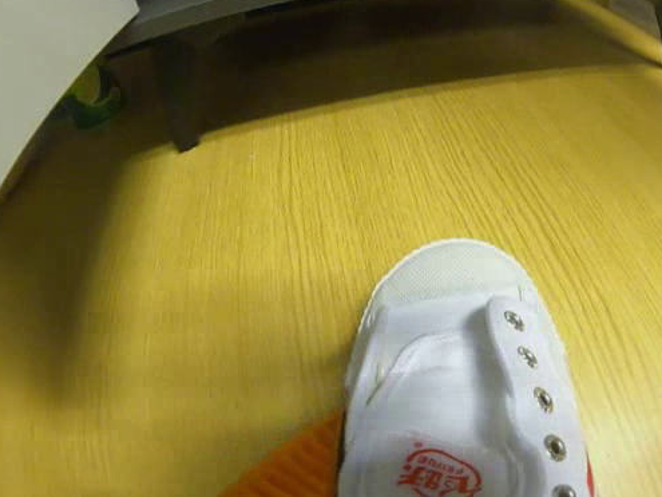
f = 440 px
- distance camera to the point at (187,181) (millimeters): 295
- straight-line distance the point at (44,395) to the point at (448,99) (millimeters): 370
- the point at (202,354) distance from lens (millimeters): 210
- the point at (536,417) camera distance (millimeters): 105
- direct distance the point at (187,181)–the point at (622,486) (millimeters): 336
